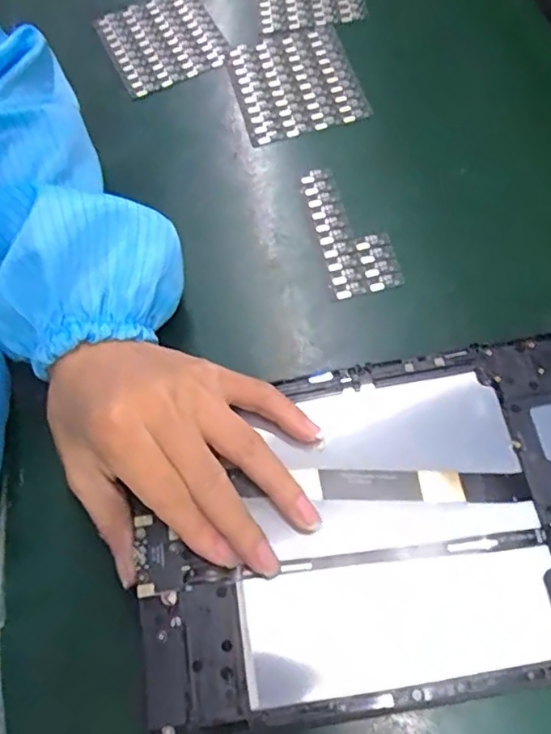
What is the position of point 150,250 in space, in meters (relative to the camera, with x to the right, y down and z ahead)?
(-0.066, -0.061, 0.322)

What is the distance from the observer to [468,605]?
441 millimetres

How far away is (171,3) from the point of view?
489mm

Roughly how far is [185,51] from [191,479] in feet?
1.16

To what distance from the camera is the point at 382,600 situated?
0.46 meters

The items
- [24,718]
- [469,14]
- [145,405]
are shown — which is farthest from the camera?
[469,14]

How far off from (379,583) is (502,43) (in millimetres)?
450

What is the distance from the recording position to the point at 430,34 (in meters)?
0.60

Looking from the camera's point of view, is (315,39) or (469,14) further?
(469,14)

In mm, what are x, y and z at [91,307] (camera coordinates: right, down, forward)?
(-93, -30, 309)

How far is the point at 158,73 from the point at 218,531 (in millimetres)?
354

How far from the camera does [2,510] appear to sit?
1.037 ft

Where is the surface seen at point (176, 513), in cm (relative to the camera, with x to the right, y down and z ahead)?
(-4.3, 6.3, 26.1)

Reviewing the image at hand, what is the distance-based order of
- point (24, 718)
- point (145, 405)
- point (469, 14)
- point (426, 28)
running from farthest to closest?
point (426, 28) → point (469, 14) → point (24, 718) → point (145, 405)

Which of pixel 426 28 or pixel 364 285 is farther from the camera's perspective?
pixel 426 28

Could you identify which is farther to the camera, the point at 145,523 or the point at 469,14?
the point at 469,14

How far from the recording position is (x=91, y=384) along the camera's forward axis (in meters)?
0.28

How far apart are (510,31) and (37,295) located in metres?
0.43

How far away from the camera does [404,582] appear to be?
1.504 feet

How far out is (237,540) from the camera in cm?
26.2

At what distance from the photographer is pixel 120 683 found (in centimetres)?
30.1

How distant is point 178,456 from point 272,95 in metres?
0.29

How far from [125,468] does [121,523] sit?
0.124ft
